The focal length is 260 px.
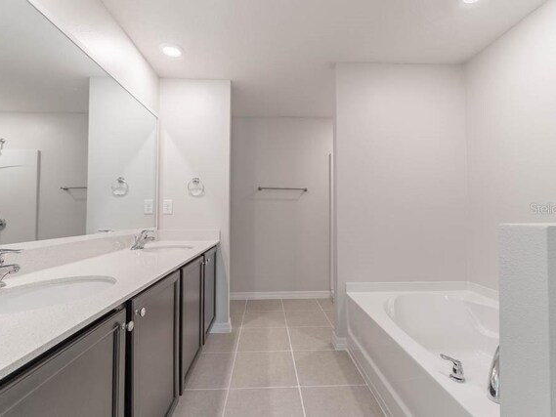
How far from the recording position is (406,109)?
7.25 ft

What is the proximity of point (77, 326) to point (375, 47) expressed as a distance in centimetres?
243

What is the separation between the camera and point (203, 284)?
1.90 m

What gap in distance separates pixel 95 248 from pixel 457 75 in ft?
10.1

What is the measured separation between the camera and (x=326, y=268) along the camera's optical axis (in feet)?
11.3

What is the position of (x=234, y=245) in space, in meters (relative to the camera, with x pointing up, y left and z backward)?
(-0.49, 0.58, -3.40)

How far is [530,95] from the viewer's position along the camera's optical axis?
1681 mm

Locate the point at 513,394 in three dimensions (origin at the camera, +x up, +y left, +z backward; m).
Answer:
(-0.40, -0.51, -0.56)

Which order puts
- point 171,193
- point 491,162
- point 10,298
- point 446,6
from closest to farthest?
point 10,298
point 446,6
point 491,162
point 171,193

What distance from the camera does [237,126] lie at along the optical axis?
3.43m

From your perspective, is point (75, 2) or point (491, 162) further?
point (491, 162)

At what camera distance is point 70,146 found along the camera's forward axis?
1335 mm

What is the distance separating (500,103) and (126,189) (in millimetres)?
2831

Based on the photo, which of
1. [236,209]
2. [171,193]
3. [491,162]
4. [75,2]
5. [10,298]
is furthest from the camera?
[236,209]

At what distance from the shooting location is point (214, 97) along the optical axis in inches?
96.8

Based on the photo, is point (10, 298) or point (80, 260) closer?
point (10, 298)

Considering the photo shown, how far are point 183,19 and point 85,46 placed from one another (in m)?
0.64

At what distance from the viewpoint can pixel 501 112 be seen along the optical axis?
1878 mm

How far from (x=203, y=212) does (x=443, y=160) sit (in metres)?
2.17

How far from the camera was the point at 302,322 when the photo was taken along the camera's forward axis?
2635 millimetres

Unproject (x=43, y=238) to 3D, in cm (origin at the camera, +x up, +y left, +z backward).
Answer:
(-14, 111, -121)

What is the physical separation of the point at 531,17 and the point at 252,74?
200 centimetres

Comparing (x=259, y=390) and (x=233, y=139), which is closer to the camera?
(x=259, y=390)
